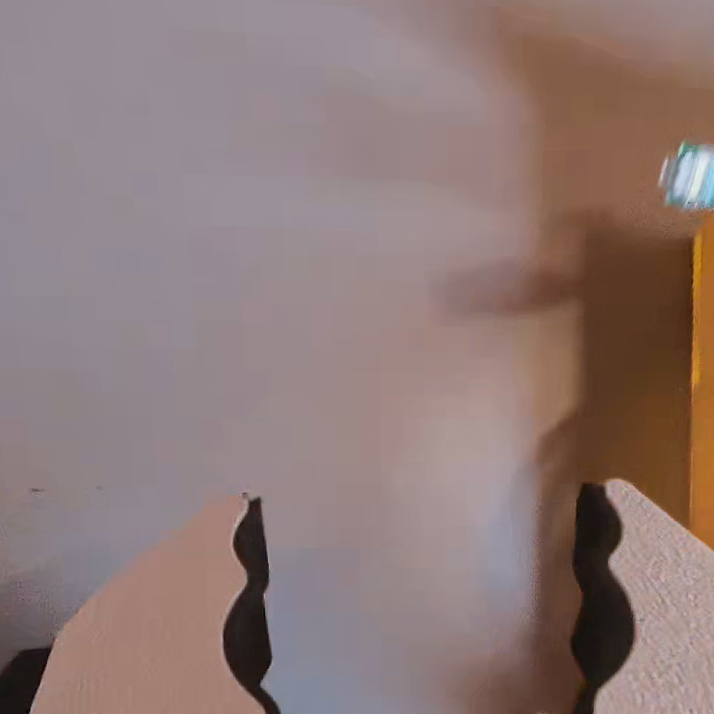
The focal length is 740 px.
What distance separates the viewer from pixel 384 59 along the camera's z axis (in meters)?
0.228

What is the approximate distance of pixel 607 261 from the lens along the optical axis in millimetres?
234

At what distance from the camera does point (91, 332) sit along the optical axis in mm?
191

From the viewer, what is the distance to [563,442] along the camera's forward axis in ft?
0.711

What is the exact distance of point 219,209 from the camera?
0.677 feet

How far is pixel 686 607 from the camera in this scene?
88mm

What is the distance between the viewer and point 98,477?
0.182m
